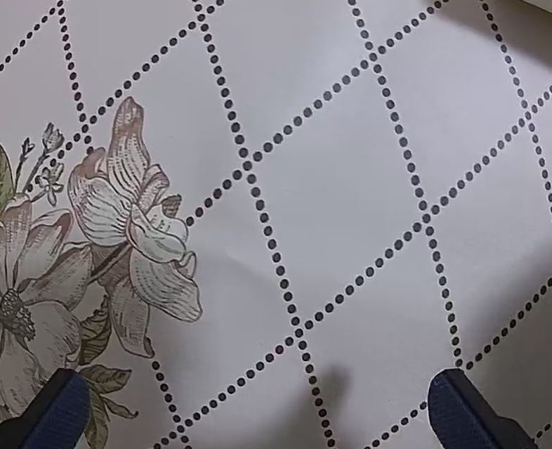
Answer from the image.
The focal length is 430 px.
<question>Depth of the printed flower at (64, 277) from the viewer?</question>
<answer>157 mm</answer>
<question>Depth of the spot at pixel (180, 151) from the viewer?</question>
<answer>154 mm</answer>
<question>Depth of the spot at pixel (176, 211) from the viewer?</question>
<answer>155 mm</answer>
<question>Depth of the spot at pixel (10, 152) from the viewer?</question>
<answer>156 mm</answer>
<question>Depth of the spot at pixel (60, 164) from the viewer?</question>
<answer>156 mm</answer>
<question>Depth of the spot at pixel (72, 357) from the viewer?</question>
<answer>157 mm</answer>
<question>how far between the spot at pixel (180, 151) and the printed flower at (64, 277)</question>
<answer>69 mm</answer>
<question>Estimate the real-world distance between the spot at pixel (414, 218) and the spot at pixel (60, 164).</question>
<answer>137 mm</answer>
